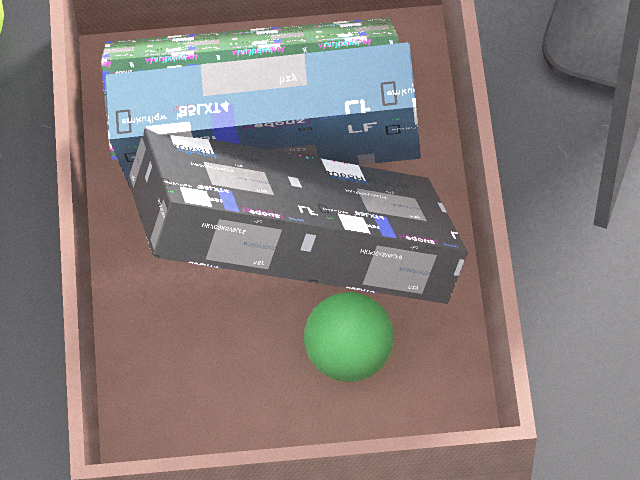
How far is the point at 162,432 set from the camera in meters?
1.506

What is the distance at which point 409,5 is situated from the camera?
1650 mm

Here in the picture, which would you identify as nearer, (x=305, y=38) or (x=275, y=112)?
(x=275, y=112)

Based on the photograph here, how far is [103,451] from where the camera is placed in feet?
4.925

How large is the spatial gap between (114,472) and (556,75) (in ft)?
1.458

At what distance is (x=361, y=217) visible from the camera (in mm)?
1426

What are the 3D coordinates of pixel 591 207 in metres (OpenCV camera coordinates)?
(0.174, -0.021, 1.580)

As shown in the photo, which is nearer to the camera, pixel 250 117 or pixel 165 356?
pixel 250 117

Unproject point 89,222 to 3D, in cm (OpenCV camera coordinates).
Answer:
(-14.8, -1.1, 157.8)

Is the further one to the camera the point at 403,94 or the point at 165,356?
the point at 165,356

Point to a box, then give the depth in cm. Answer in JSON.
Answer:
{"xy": [295, 217], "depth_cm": 139.9}

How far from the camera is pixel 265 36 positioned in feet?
5.128

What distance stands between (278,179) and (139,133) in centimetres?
8.6

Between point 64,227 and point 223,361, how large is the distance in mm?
149

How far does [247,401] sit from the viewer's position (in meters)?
1.515

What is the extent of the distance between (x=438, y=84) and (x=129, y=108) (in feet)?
0.858

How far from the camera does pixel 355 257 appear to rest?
1415 mm

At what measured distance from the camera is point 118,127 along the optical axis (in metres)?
1.441
